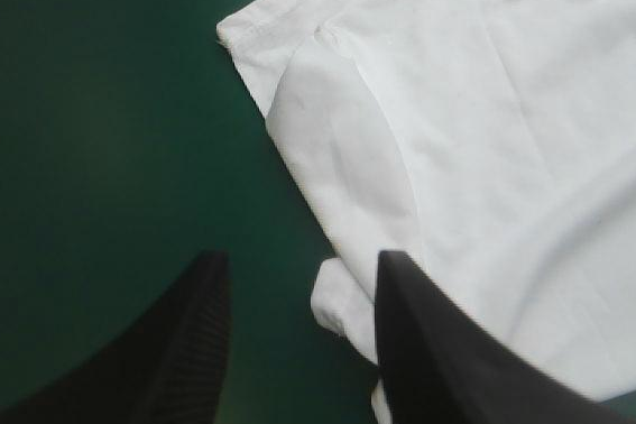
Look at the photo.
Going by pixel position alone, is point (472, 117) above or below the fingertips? above
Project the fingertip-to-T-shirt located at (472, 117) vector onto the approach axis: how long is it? 22.6 cm
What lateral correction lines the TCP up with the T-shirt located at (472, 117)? right by 10.7 cm
